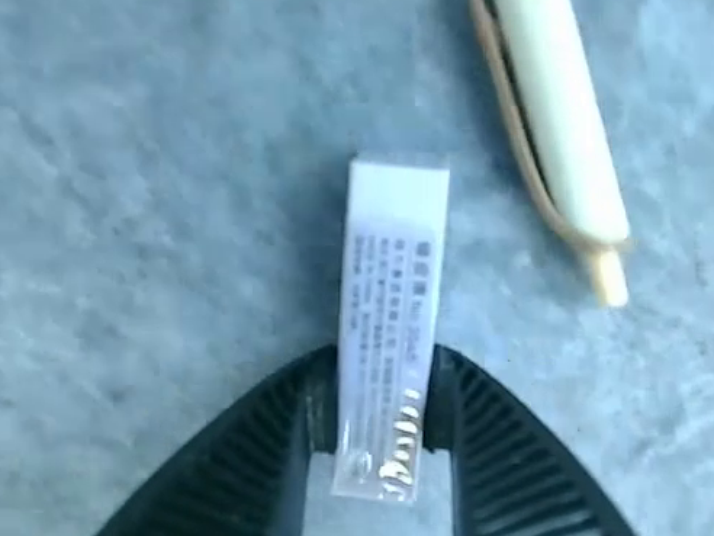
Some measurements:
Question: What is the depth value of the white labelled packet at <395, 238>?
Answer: 0.099 metres

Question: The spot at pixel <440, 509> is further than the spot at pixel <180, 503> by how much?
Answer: 0.045 metres

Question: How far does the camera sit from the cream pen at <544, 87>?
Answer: 0.097 metres

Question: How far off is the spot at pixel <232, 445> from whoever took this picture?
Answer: 0.100 metres

